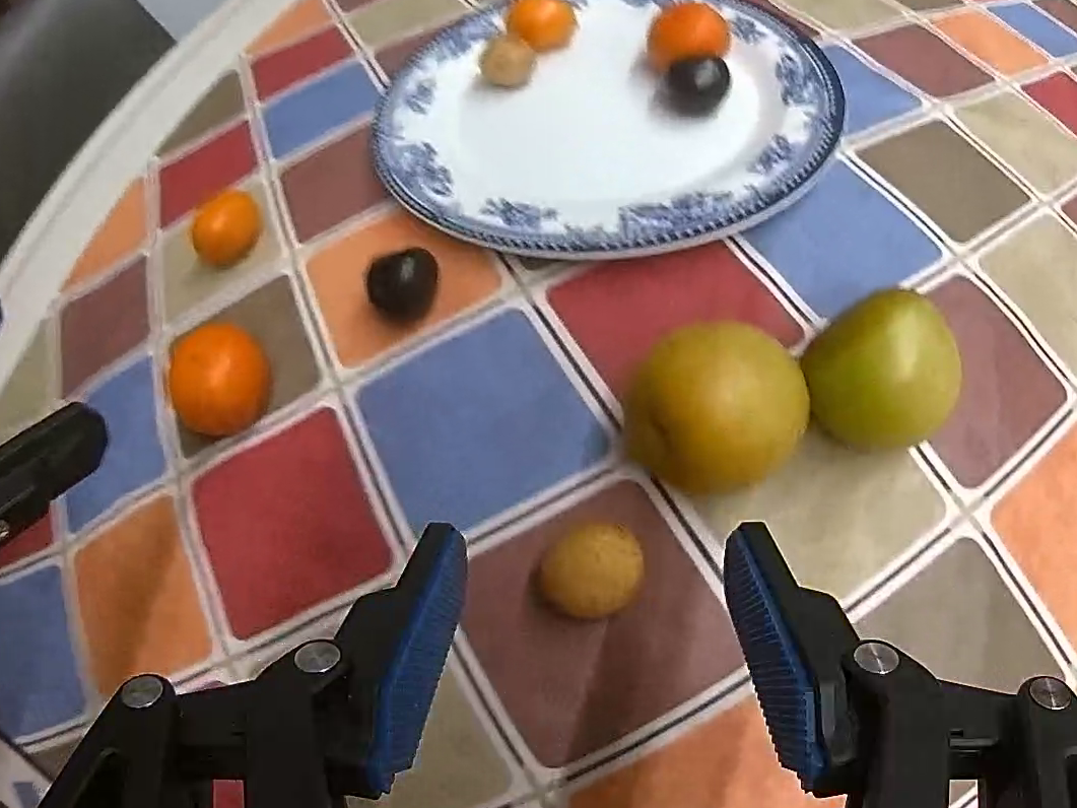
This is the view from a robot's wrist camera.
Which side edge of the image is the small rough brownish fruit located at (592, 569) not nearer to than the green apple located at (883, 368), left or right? right
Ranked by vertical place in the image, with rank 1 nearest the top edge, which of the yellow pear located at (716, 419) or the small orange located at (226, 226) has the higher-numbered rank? the yellow pear
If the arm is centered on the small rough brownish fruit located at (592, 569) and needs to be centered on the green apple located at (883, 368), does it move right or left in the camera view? right
